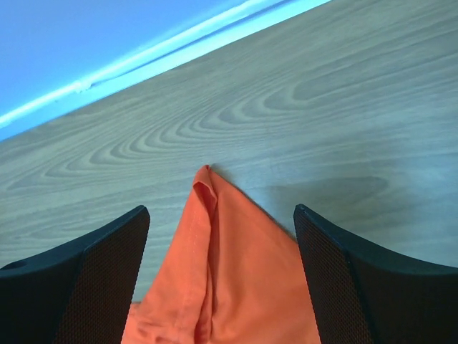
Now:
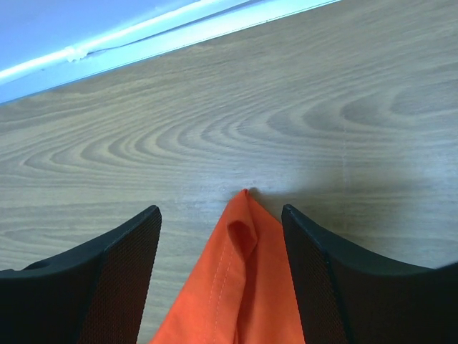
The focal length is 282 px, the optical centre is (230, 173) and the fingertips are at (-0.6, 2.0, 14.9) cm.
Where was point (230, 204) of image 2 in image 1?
[196, 176]
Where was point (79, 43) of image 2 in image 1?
[84, 77]
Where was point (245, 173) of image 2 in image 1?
[207, 154]
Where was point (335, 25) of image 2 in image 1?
[255, 48]
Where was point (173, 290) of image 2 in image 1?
[163, 251]
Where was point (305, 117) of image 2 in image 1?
[242, 110]
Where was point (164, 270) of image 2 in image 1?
[157, 237]
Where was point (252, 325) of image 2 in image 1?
[219, 262]
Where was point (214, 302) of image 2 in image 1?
[191, 248]
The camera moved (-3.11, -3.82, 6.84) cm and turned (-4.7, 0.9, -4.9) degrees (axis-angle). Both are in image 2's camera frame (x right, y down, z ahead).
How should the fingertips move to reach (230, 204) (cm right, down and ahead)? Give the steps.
Same point in image 1: (196, 176)
Lens distortion: small
Without the rotation = (196, 176) rotated by (4.7, -0.9, 4.9) degrees = (192, 150)
Parallax in y = 150 - 204 = -54 px
Pixels from centre = 150 - 173 = -23 px
Depth = (focal length * move down - pixels from centre * move ahead) / parallax = (282 * (-3.82) - (-23) * 6.84) / (-54) = (-1077.24 - (-157.32)) / (-54) = -919.92 / (-54) = 17.0 cm
Right of the camera = (x - centre x) * depth / focal length = (230 - 230) * 17.0 / 282 = 0.0 cm
Down from the camera = (y - centre y) * depth / focal length = (204 - 173) * 17.0 / 282 = 1.9 cm
Offset = (right, down, depth) - fingertips = (0.0, 1.9, 17.0) - (-0.6, 2.0, 14.9) = (0.6, -0.1, 2.1) cm
If I closed now, would that point be between the fingertips? maybe
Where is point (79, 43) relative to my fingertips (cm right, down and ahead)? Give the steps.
Same point in image 1: (84, 77)
Lens distortion: small
Without the rotation = (84, 77) rotated by (4.7, -0.9, 4.9) degrees = (83, 36)
Parallax in y = 36 - 43 = -7 px, too small to triangulate
Estimated depth ~ 24.5 cm
Right of the camera ~ -13.3 cm
Down from the camera ~ -11.5 cm
Offset = (right, down, depth) - fingertips = (-13.3, -11.5, 24.5) - (-0.6, 2.0, 14.9) = (-12.7, -13.5, 9.6) cm
If I closed now, would that point be between the fingertips? no
